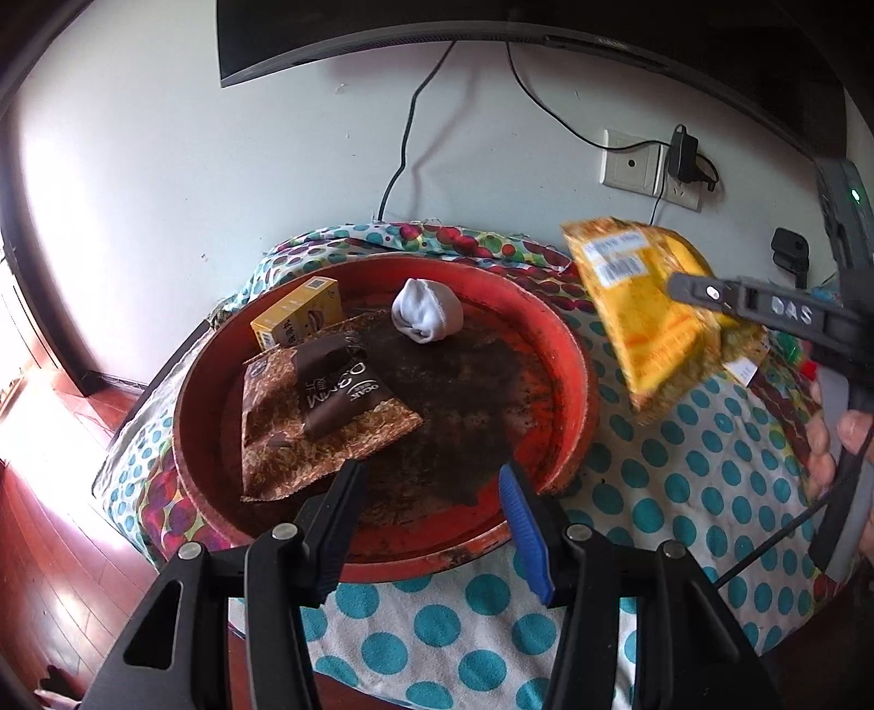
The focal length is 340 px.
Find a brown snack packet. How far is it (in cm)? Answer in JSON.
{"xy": [317, 415], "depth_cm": 19.4}
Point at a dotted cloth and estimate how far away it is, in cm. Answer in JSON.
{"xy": [682, 481], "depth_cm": 18.4}
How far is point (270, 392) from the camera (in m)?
0.201
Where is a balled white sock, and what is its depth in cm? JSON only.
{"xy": [427, 318], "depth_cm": 27.9}
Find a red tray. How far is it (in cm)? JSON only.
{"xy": [572, 350], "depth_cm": 24.2}
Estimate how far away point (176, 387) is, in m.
0.480
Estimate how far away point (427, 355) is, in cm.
29.0
